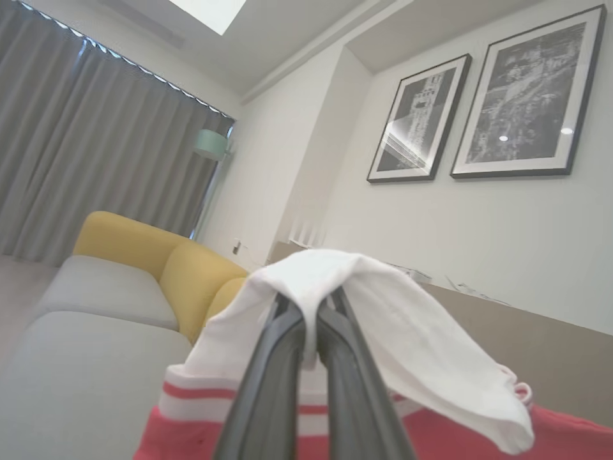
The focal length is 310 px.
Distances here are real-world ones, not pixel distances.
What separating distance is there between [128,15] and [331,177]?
2.64m

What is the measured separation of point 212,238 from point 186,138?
1284mm

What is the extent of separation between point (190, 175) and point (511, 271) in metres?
3.17

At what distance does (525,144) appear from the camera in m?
1.09

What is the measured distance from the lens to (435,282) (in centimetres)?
120.4

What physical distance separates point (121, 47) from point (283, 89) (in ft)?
5.56

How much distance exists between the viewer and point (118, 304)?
1.39 meters

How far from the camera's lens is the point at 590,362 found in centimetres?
57.5

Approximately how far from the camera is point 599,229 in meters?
0.85

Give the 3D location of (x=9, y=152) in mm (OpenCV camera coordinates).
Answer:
(-2528, -665, 2597)

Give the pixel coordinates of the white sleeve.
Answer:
(410, 331)

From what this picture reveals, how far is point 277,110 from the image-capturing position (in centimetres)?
254.2

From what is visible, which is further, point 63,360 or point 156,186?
point 156,186

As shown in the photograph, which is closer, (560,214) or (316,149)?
(560,214)

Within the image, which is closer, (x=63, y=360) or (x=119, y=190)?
(x=63, y=360)

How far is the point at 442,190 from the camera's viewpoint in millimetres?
1330

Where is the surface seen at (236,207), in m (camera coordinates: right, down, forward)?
(-0.555, -0.180, 2.511)

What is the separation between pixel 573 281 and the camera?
2.807 ft
